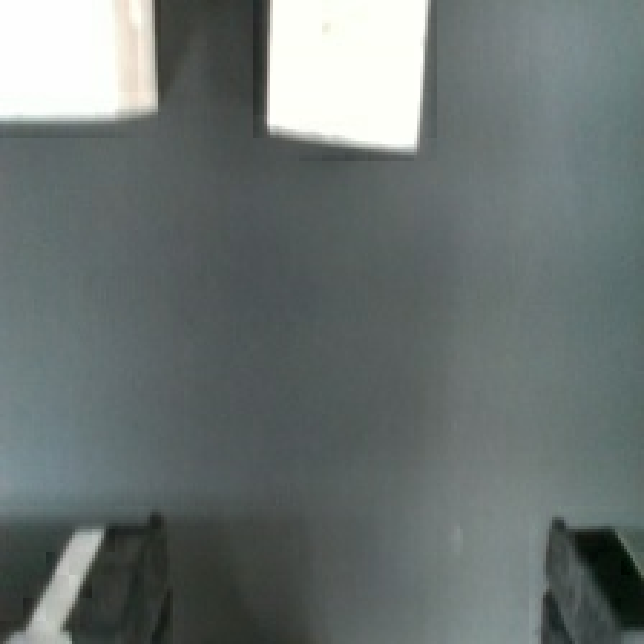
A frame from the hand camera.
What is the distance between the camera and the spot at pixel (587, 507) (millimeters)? 144 mm
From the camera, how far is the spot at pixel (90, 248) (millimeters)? 119 mm
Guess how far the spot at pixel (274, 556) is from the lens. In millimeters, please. 137 mm
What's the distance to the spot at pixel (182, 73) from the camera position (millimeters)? 114 mm
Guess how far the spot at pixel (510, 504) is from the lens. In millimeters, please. 142 mm
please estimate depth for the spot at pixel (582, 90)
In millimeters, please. 124 mm
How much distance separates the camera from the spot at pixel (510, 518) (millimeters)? 142 mm
